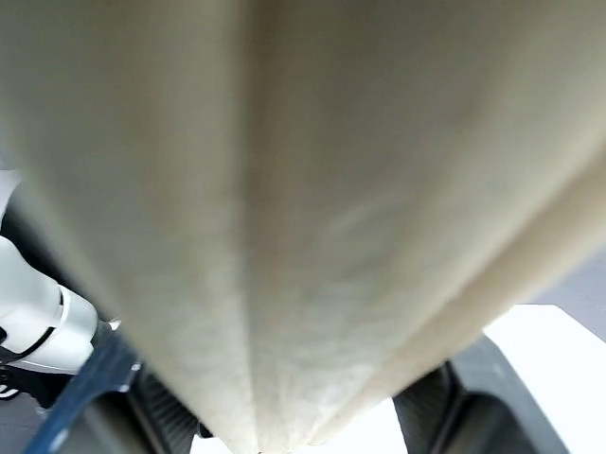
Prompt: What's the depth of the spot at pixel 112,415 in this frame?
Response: 12.7 cm

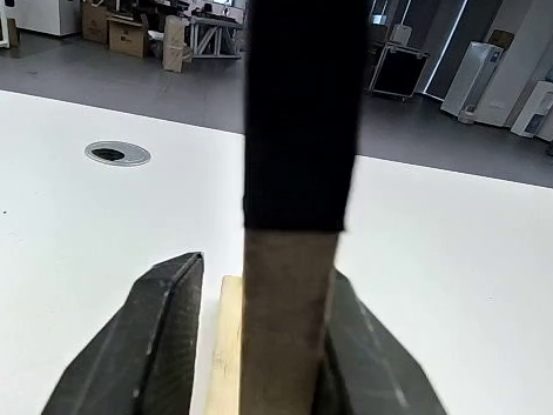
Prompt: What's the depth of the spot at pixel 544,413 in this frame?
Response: 18.1 cm

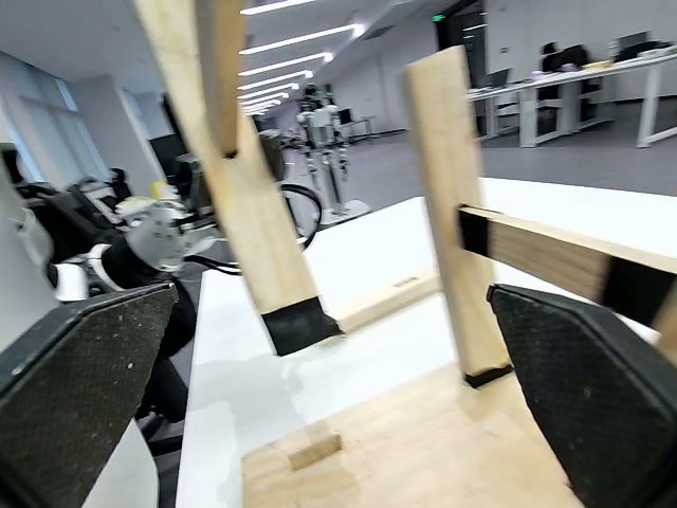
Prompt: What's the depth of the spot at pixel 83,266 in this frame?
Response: 37.1 cm

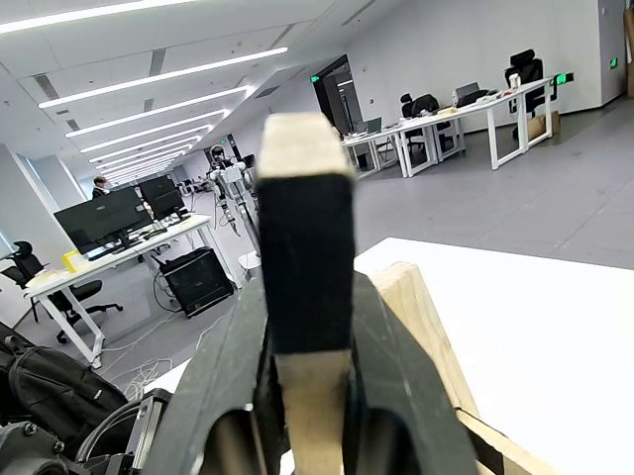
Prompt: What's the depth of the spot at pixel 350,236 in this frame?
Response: 6.5 cm

